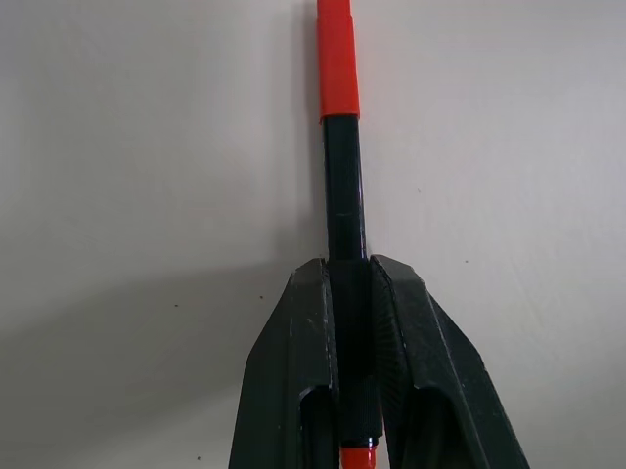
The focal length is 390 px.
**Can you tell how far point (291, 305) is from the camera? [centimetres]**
7

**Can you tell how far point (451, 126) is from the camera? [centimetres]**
11

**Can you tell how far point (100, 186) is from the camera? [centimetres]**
10

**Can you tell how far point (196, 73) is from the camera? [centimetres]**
10

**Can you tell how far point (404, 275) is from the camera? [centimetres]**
8

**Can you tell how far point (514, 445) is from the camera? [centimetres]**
5

